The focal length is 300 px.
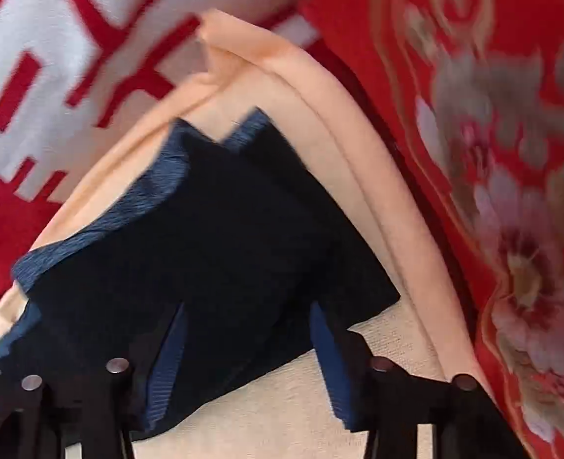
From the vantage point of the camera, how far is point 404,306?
0.519 feet

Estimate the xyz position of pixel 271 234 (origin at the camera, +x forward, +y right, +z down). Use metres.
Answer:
(0.178, -0.006, 0.003)

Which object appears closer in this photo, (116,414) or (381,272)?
(116,414)

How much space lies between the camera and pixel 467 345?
0.14m

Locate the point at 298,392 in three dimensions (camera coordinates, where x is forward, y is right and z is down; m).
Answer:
(0.170, 0.012, 0.102)

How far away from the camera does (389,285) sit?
162mm

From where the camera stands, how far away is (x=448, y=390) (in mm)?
68

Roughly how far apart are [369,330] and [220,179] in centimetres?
13.2

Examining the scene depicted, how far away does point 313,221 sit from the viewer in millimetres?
174

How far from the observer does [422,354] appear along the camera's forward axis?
14.7 centimetres

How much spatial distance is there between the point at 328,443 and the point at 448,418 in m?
0.13

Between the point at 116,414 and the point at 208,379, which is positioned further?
the point at 208,379

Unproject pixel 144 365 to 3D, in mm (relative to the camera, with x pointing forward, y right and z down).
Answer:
(72, -38, 39)

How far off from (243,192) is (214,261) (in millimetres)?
47

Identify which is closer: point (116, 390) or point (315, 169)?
point (116, 390)

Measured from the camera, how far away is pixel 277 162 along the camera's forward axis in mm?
192

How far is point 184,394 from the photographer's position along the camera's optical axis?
17.4 cm

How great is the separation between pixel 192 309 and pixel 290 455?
0.12 metres

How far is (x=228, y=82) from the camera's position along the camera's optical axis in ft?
0.69

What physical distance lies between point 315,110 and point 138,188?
5.55 inches

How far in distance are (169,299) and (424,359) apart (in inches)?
6.29
